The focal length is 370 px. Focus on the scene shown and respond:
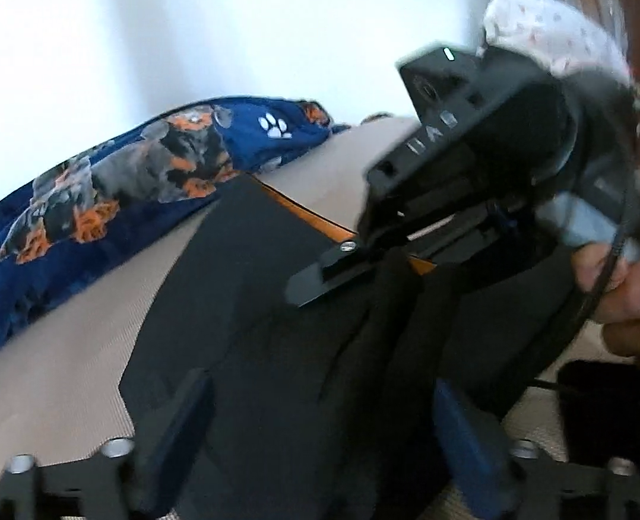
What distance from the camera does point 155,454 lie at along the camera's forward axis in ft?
0.22

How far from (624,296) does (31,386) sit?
50.2 cm

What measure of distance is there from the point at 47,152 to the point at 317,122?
0.56 m

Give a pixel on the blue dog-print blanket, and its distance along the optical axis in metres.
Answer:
(81, 209), 0.442 metres

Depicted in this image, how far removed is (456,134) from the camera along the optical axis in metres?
0.11

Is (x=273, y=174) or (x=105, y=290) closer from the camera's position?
(x=105, y=290)

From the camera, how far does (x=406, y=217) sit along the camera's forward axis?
14.2 cm

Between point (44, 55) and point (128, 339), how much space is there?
0.59 meters

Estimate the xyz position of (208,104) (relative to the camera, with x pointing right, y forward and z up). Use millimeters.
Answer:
(-197, 589, 278)

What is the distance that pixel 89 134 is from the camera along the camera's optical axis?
1.921 feet

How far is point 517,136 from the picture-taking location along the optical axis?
0.11 metres

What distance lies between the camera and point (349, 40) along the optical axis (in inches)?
32.85

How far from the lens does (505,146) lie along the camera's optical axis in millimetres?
111

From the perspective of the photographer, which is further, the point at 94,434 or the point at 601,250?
the point at 94,434

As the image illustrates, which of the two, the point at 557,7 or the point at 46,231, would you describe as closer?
the point at 46,231

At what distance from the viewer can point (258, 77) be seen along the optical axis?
2.493ft

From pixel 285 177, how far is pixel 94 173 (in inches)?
12.19

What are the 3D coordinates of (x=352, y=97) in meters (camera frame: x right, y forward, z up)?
(0.087, 0.910, 0.435)

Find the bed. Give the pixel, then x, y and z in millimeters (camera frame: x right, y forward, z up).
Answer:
(40, 411), at (-286, 268, -152)
